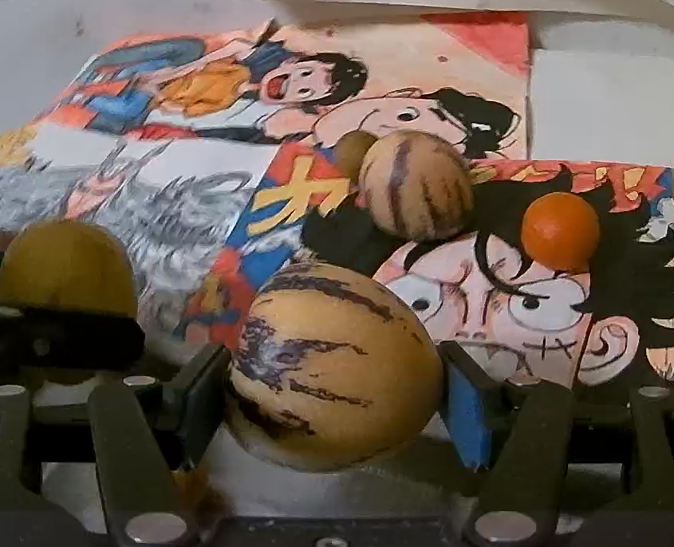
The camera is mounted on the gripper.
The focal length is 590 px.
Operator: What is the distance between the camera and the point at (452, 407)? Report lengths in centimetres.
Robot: Depth: 12.1 cm.
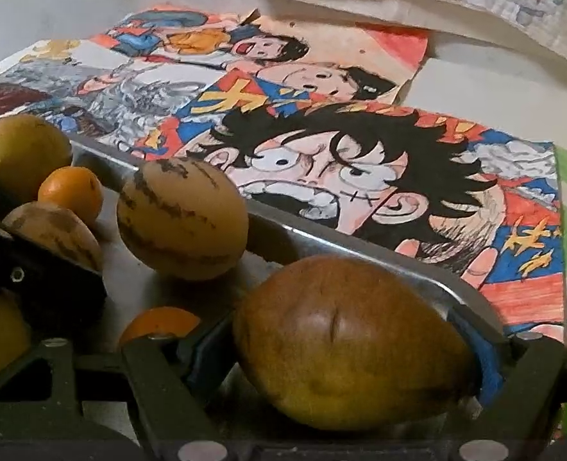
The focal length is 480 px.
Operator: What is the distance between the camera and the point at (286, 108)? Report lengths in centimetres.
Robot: Depth: 34.8 cm.
